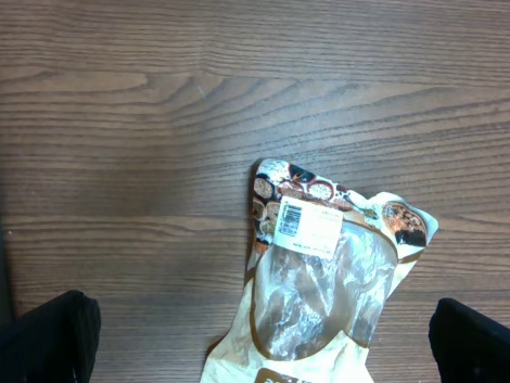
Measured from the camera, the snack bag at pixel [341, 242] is 27 centimetres away.
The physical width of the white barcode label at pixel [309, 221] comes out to 5 centimetres.
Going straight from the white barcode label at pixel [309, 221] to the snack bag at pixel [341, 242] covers 3 centimetres.
